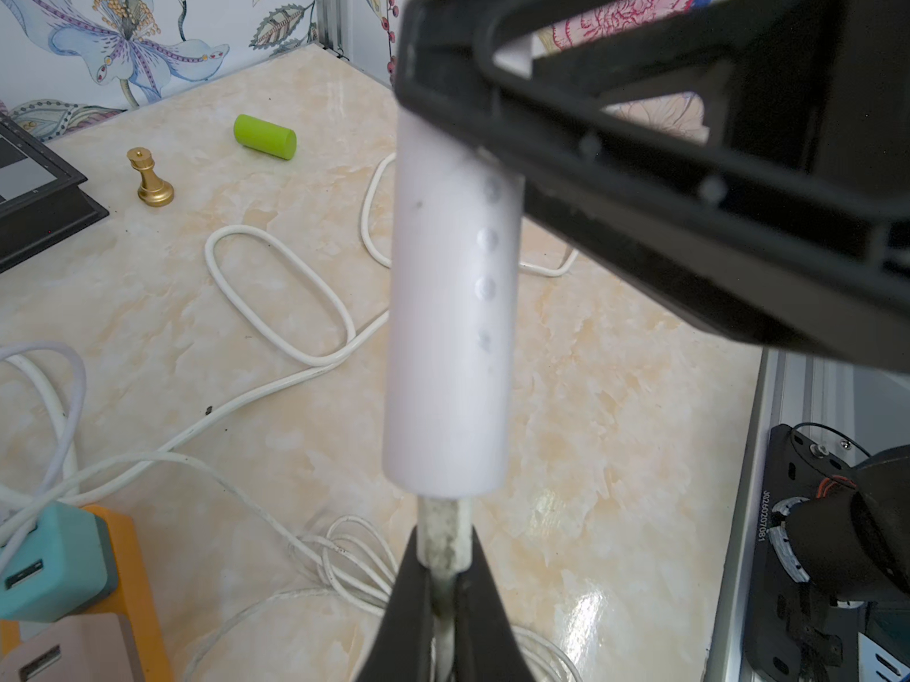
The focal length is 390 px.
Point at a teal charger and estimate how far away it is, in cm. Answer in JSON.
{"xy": [60, 575], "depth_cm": 16.7}
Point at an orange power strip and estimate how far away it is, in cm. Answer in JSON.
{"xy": [129, 601], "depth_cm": 19.7}
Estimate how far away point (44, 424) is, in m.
0.258
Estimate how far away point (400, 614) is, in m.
0.068
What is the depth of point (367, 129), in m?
0.494
